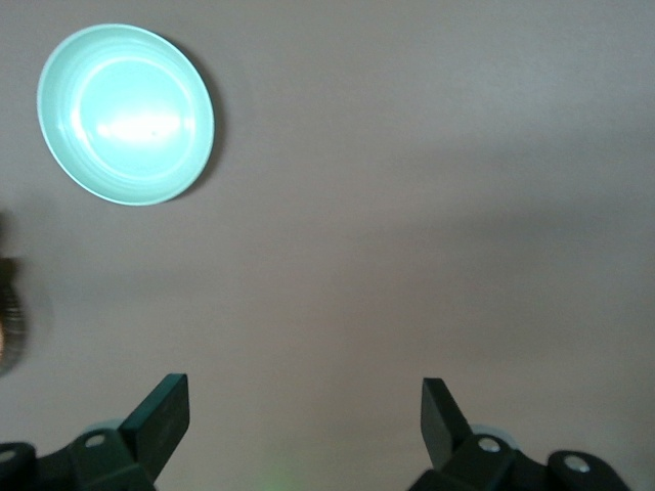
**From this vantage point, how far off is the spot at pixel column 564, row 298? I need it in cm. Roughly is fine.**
56 cm

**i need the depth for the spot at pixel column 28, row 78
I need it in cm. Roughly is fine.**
46 cm

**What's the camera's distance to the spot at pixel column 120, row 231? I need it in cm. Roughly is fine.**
52 cm

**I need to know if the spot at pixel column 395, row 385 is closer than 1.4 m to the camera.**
Yes

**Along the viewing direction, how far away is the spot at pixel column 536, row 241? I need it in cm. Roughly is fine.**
53 cm

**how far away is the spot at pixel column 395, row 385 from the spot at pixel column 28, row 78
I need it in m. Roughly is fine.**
0.62 m

